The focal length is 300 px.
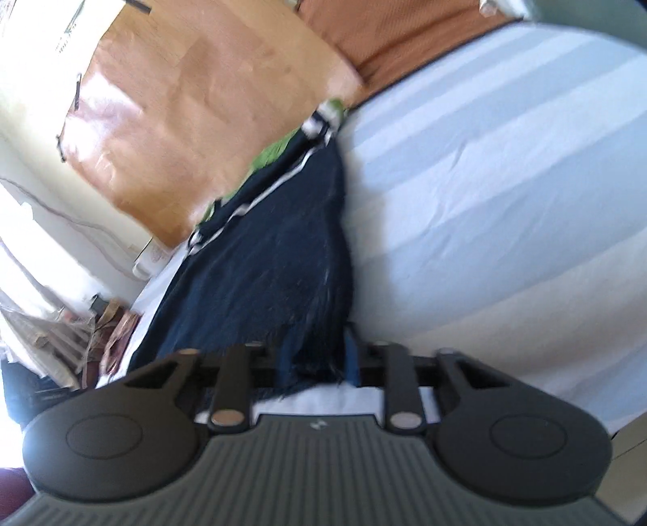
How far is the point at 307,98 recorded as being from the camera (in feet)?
1.85

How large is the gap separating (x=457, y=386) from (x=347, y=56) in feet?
1.99

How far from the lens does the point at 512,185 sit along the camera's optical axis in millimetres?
131

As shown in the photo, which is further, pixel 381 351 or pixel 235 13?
pixel 235 13

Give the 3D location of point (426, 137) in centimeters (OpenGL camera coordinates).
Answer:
(9.4, 10.6, -22.7)

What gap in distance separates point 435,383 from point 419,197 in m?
0.13

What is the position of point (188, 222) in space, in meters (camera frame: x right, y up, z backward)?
(-0.374, 0.124, -0.834)

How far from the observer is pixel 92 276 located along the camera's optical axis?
0.83 meters

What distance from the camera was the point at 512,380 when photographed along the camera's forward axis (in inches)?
2.49

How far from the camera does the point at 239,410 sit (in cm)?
6.0

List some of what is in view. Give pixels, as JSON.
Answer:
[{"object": "sweater", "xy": [263, 266]}]

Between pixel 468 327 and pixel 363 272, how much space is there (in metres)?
0.08

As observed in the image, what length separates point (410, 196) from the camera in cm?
19.1

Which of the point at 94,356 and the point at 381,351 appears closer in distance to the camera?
the point at 381,351

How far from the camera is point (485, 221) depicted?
0.436 feet

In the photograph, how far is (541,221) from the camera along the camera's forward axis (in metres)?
0.11

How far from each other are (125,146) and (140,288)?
521 mm

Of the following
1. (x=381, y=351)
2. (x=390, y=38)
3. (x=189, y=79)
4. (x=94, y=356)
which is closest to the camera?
(x=381, y=351)
